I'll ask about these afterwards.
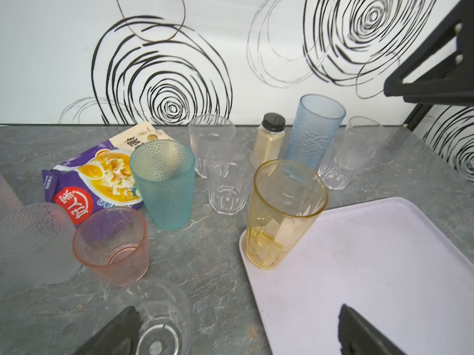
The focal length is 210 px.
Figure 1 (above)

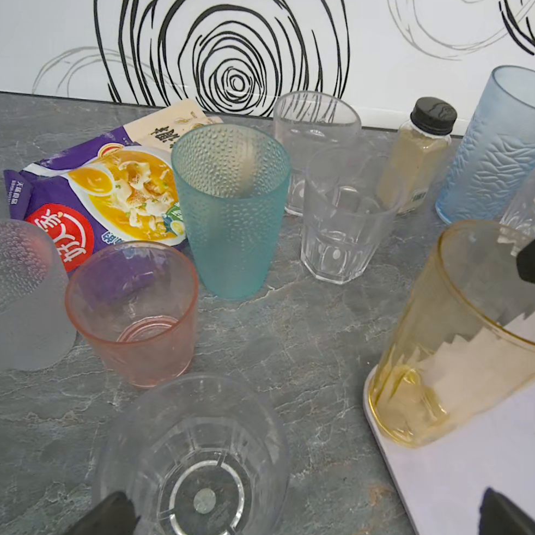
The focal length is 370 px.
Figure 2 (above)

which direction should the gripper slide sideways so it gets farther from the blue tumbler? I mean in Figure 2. left
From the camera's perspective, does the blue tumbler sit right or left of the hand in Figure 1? right
